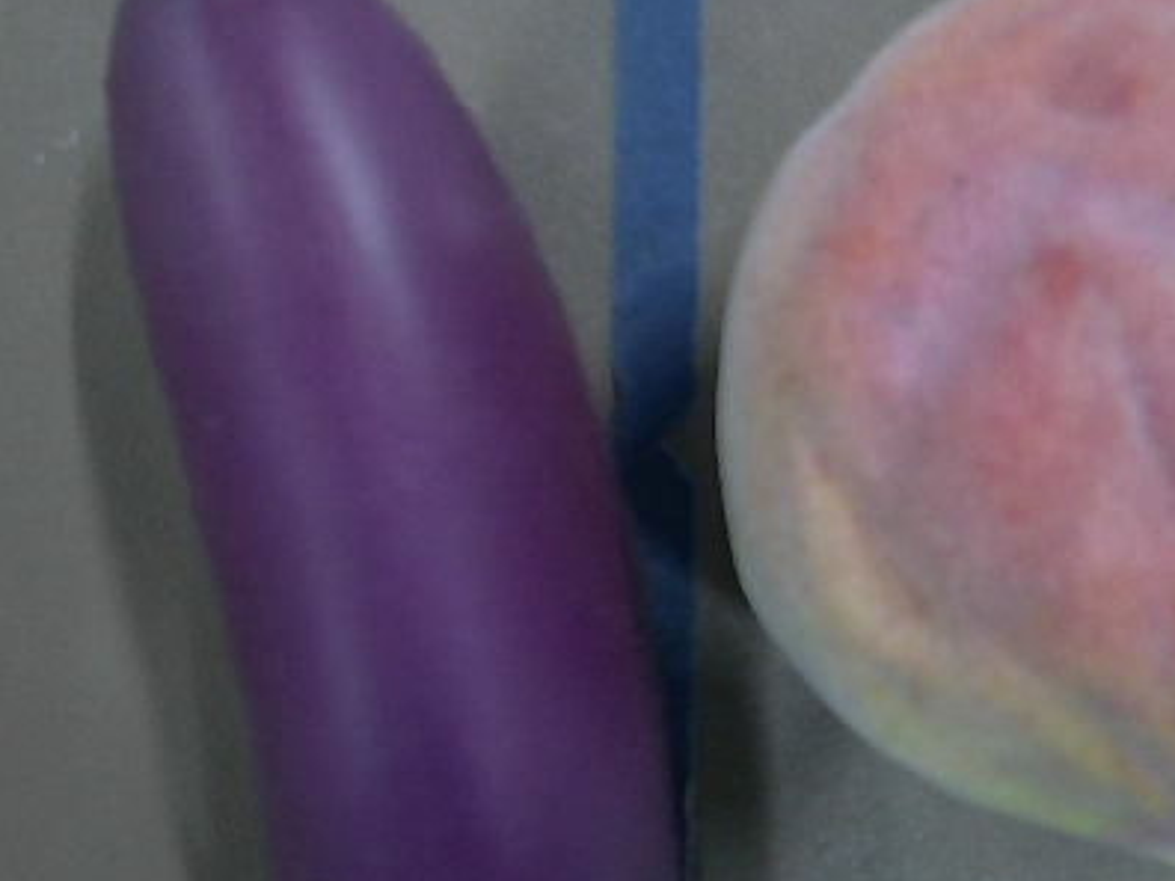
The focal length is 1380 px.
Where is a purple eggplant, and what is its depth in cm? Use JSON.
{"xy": [390, 437], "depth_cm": 13.6}
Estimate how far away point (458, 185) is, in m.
0.144
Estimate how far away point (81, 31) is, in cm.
19.1
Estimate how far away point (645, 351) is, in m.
0.192
